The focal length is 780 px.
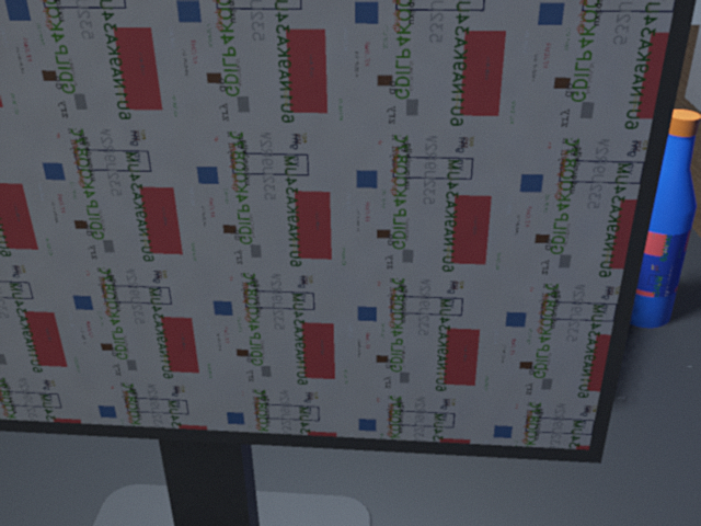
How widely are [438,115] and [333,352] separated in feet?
0.502

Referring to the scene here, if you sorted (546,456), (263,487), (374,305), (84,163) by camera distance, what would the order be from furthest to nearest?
(263,487) > (546,456) > (374,305) > (84,163)

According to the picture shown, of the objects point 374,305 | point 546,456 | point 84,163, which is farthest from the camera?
point 546,456

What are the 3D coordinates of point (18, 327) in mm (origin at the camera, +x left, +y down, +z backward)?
(196, 38, -459)

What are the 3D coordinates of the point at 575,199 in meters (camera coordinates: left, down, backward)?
(-0.112, -0.031, -0.386)

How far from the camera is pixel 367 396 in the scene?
0.462m

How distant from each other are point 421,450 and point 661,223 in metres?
0.433

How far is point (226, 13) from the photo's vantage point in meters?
0.355

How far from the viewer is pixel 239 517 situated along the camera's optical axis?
0.540 m

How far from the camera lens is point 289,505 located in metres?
0.622

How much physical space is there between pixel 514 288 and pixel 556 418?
95 mm

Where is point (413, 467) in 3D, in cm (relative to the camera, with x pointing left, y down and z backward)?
(-5.4, 17.6, -67.0)

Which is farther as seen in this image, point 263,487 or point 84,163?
point 263,487

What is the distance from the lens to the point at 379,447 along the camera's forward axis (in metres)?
0.482

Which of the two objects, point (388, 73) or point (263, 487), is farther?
point (263, 487)

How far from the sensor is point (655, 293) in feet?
2.693

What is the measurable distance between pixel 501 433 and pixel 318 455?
0.840 ft

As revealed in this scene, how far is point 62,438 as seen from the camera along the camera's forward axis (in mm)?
706

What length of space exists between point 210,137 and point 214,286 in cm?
8.8

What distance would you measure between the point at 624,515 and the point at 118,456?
0.431m

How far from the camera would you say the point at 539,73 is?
35.6 cm

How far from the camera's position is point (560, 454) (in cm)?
47.2

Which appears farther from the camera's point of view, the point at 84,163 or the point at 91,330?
the point at 91,330
